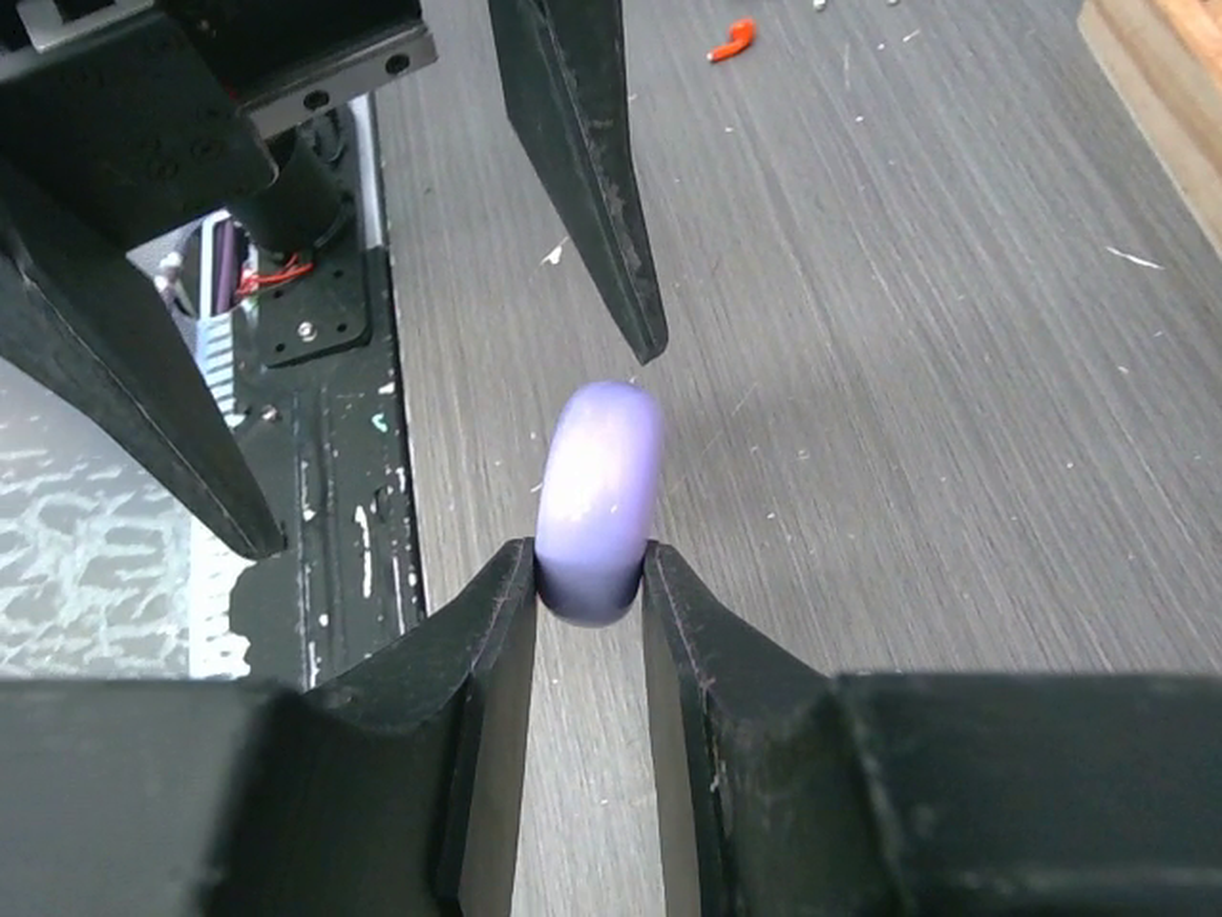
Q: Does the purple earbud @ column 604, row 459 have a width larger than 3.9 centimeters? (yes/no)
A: no
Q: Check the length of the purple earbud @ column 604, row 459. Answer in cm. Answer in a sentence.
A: The overall length of the purple earbud @ column 604, row 459 works out to 4.5 centimeters.
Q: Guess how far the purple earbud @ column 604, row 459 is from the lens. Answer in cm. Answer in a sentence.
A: The camera depth at the purple earbud @ column 604, row 459 is 13.0 centimeters.
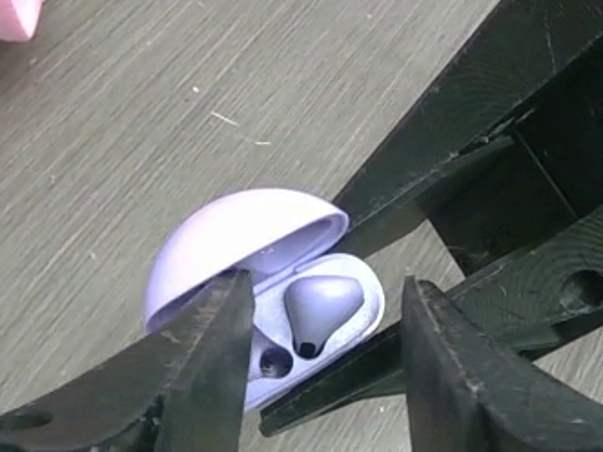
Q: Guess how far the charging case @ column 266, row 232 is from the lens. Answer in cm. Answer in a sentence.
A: The camera depth at the charging case @ column 266, row 232 is 13.9 centimeters.
